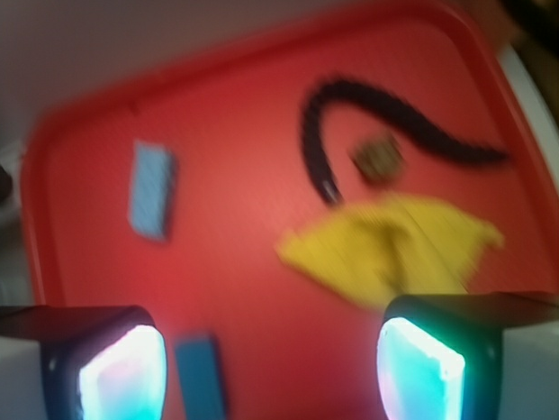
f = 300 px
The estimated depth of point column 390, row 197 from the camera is 22.7 centimeters.
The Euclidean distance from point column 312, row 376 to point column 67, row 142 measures 28.2 centimeters.
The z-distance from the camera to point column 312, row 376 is 21.0 centimeters.
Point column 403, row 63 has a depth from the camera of 24.6 centimeters.
